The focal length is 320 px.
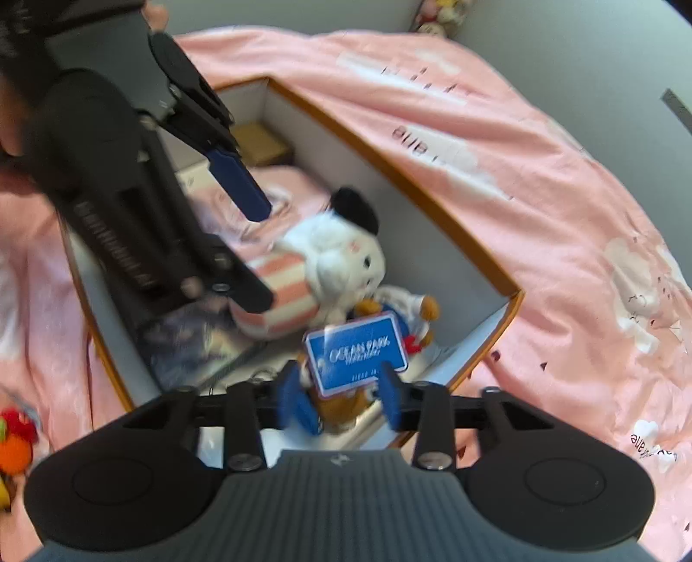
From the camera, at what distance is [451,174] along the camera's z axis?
0.325 metres

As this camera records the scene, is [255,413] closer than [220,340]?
Yes

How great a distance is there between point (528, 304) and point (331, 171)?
21.3 cm

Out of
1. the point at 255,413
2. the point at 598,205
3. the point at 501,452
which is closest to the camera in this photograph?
the point at 501,452

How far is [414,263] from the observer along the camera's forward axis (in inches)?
9.98

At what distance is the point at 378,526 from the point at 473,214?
0.315m

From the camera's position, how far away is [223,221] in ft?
0.843

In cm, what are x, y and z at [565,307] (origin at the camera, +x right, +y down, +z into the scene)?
(18.9, 0.9, 23.5)

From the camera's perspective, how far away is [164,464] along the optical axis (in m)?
0.050

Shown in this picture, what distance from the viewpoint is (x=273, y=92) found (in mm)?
283

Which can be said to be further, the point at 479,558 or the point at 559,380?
the point at 559,380

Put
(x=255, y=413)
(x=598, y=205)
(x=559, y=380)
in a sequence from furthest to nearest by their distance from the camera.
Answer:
1. (x=598, y=205)
2. (x=559, y=380)
3. (x=255, y=413)

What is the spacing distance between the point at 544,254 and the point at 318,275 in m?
0.219

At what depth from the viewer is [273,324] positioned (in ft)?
0.665

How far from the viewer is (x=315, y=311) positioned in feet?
0.709

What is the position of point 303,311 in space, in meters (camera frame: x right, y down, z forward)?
(-0.031, 0.010, 0.210)

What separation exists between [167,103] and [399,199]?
7.07 inches

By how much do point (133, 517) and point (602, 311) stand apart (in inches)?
13.08

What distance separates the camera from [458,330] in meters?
0.243

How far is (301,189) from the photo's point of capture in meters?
0.298

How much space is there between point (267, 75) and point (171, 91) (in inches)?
7.80

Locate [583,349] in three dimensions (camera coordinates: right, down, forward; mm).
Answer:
(193, 43, 212)

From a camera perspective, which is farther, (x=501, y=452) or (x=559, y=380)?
(x=559, y=380)
